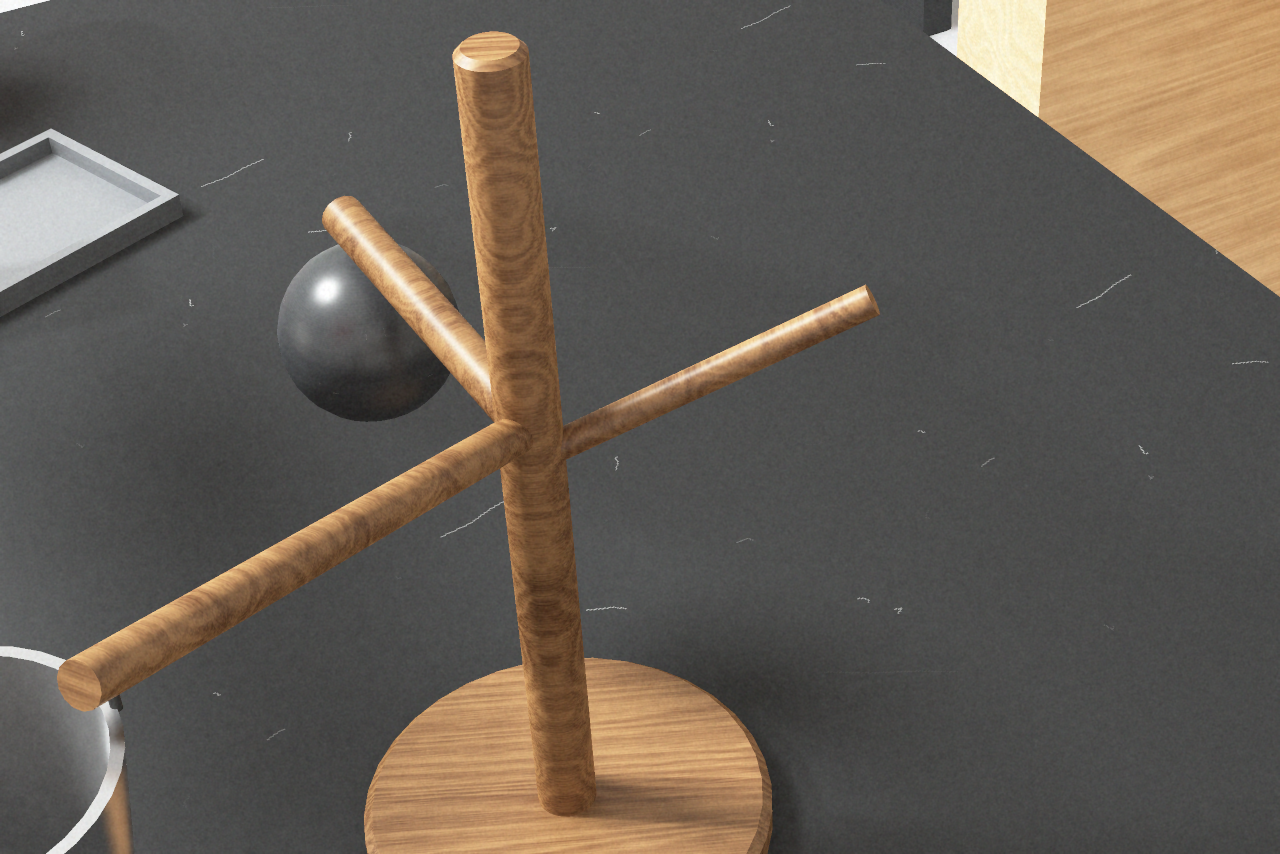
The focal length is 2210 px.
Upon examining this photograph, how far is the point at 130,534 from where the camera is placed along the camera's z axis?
2.728 feet

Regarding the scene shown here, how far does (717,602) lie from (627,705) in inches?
2.83

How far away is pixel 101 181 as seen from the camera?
1.028 m

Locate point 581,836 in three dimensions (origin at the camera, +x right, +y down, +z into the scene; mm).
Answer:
(-18, 127, 685)

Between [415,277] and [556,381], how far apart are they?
0.232 ft

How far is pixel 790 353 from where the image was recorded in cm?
59.2

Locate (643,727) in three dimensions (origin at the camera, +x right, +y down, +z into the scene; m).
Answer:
(0.001, 0.098, 0.720)

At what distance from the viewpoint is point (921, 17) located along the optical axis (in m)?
2.988

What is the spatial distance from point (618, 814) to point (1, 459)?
1.059ft

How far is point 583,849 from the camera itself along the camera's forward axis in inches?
26.79

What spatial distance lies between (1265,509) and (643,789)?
0.877 ft

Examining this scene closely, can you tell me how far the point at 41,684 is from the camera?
18.67 inches

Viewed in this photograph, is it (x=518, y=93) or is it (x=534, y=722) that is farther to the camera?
(x=534, y=722)

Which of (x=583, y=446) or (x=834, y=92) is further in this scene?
(x=834, y=92)

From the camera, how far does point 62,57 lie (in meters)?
1.132

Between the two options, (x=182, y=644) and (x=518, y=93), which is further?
(x=518, y=93)

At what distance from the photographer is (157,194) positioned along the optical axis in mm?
1001
